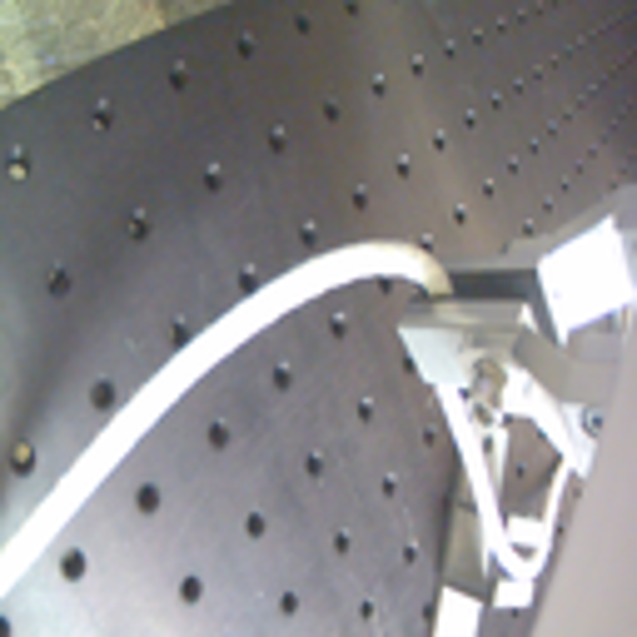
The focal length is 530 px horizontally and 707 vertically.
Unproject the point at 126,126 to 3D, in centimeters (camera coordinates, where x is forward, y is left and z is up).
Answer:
(13.4, 5.1, 4.0)

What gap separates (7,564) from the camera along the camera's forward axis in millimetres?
104

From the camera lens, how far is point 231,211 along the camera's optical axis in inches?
5.99

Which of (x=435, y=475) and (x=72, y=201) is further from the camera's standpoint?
(x=435, y=475)

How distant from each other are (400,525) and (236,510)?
70 mm

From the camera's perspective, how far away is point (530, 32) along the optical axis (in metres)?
0.26

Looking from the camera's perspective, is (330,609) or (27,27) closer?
(330,609)

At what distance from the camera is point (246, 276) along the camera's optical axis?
15.8 centimetres

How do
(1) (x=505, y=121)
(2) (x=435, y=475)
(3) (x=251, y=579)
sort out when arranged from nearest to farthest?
1. (3) (x=251, y=579)
2. (2) (x=435, y=475)
3. (1) (x=505, y=121)

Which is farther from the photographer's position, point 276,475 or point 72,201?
point 276,475

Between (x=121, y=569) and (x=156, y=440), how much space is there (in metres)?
0.03

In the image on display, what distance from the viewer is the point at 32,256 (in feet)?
0.39

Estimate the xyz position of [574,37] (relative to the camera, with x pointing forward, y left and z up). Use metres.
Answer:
(0.295, -0.165, 0.137)

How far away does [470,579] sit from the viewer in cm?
19.9

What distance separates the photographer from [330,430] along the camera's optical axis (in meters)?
0.17

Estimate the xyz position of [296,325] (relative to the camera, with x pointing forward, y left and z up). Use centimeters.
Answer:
(16.5, 0.6, -0.1)

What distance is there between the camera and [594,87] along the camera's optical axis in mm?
310

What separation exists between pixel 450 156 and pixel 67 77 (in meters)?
0.15

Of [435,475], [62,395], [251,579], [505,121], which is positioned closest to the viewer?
[62,395]

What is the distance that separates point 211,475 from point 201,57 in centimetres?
9.2

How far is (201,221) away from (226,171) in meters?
0.01

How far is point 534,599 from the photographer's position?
0.25 metres

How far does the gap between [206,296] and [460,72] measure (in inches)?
5.58
